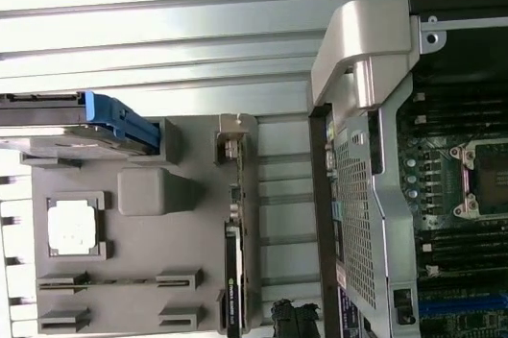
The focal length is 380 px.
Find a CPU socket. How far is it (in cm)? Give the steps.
Position in the image: (503, 171)
Opposite edges: (499, 138), (504, 217)
Apparent size = √((504 − 499)² + (217 − 138)²) = 79 px
Actual size ≈ 7.4 cm
Depth = focal length × actual size ÷ apparent size = 380 × 7.4 ÷ 79 = 35.6 cm
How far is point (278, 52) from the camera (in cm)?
36.5
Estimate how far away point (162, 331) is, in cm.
35.0
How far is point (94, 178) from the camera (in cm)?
35.7
